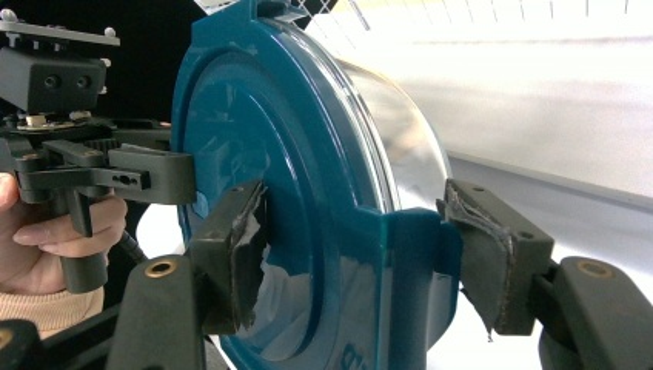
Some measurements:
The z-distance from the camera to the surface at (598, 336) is 4.8 cm.
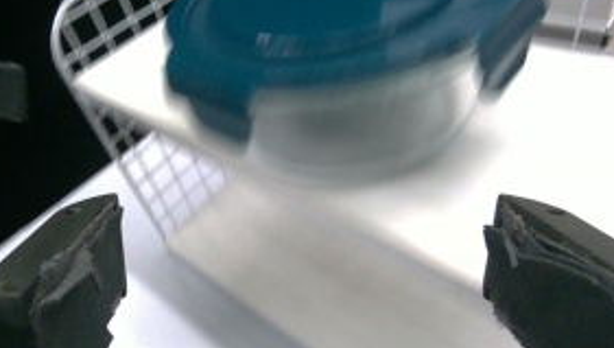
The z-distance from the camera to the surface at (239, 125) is 17.5 cm.
